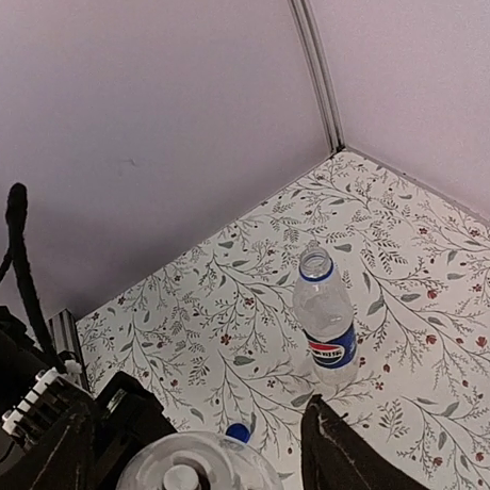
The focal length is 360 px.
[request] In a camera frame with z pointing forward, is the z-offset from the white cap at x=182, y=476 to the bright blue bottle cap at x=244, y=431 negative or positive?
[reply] positive
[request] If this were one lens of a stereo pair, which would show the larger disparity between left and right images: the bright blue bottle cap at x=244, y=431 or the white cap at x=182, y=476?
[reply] the white cap
